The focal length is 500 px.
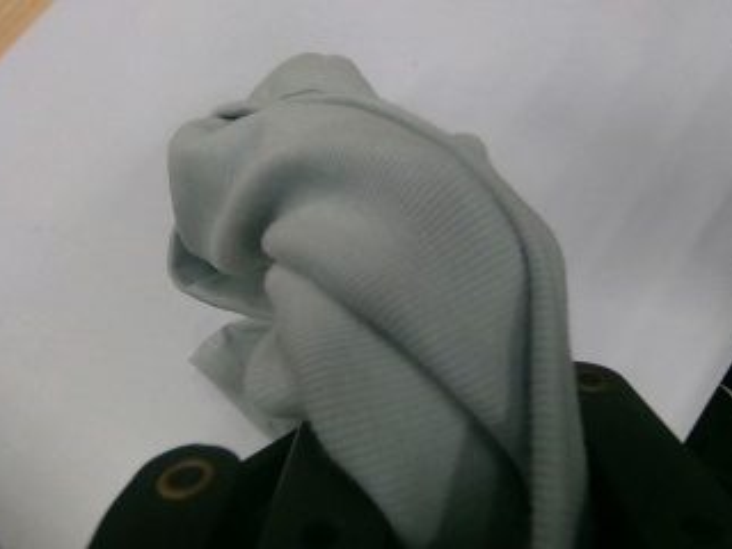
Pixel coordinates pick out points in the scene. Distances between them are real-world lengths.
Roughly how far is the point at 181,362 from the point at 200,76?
0.186m

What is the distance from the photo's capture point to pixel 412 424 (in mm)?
64

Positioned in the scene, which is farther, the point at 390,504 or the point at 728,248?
the point at 728,248

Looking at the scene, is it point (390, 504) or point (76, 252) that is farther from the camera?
point (76, 252)

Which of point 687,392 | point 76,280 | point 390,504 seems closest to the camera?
point 390,504

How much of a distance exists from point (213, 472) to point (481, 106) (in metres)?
0.307

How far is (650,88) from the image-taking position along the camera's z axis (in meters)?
0.321

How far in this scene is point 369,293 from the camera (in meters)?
0.065

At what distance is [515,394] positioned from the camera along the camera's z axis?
64mm

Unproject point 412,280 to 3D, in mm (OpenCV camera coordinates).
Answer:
(6, 1, 65)

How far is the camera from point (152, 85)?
0.333m

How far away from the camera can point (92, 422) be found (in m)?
0.304

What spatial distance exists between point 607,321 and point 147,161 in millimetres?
309

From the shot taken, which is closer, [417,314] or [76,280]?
[417,314]

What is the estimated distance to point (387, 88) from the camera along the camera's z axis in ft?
1.078

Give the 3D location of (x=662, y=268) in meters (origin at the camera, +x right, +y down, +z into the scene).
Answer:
(0.188, -0.004, 0.304)

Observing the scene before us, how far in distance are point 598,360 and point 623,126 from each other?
15.4 centimetres

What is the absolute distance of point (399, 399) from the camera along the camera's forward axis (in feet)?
0.212

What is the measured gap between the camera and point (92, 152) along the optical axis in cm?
32.8

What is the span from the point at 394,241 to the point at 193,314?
0.884 feet

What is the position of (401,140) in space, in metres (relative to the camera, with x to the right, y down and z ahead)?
(0.005, -0.019, 0.069)

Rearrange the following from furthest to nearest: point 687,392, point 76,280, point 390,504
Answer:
point 76,280, point 687,392, point 390,504

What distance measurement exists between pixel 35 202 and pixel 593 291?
358mm
